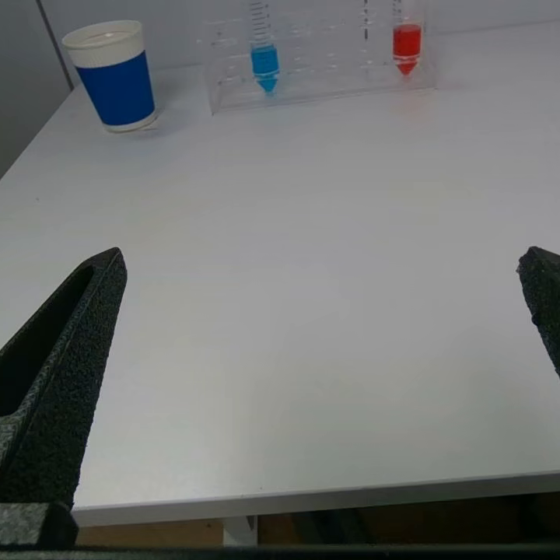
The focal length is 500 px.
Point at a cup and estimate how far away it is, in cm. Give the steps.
Location: (104, 45)
Edges: (82, 82), (149, 71)
Span in the image = sqrt((149 - 82)^2 + (82 - 71)^2) = 68 px
Actual span ≈ 6.7 cm
Depth = focal length * actual span / span in the image = 500 * 6.7 / 68 = 49.3 cm
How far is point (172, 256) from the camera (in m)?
0.356
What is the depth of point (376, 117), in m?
0.489
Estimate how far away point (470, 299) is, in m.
0.289
